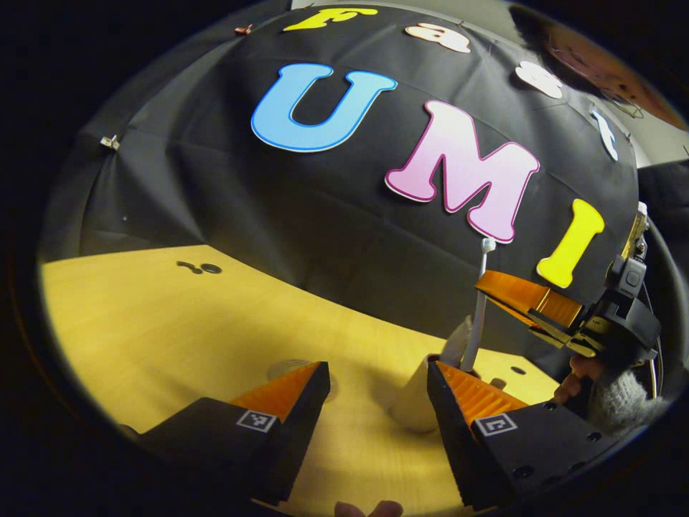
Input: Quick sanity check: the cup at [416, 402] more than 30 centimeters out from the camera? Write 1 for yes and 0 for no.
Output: 0
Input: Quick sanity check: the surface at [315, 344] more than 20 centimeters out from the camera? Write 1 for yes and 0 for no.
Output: 1
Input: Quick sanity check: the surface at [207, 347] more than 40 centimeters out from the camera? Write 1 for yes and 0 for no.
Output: 0
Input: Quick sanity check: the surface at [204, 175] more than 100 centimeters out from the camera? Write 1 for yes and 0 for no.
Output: 0
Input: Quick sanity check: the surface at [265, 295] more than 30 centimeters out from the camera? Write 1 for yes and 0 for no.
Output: 1
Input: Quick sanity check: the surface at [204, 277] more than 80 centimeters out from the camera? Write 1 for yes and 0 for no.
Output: 0
